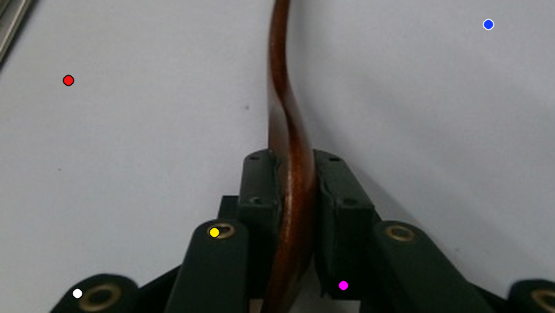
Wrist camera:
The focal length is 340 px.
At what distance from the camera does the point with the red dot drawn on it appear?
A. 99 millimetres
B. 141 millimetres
B
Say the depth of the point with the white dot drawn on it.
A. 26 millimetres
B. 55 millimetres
B
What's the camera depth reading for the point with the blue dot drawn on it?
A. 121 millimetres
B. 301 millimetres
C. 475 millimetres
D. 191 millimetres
A
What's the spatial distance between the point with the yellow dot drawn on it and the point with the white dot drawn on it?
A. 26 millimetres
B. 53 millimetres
A
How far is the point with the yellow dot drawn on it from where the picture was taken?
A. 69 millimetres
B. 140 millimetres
A
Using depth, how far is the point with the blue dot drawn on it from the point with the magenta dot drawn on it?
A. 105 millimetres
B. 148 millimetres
A
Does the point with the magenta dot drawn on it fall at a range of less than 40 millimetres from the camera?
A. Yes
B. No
B
